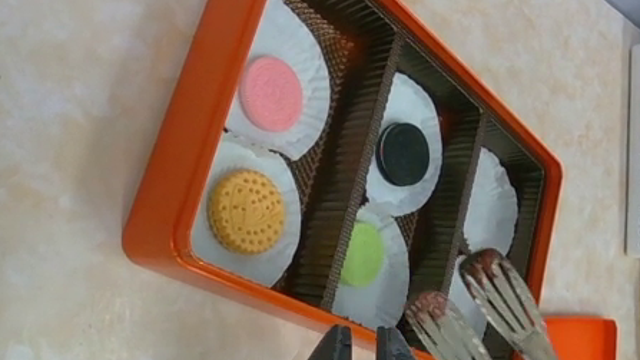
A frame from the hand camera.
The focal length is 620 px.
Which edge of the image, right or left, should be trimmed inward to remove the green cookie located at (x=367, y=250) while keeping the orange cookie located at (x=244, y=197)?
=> Right
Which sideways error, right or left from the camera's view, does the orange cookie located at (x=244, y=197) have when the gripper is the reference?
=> Left
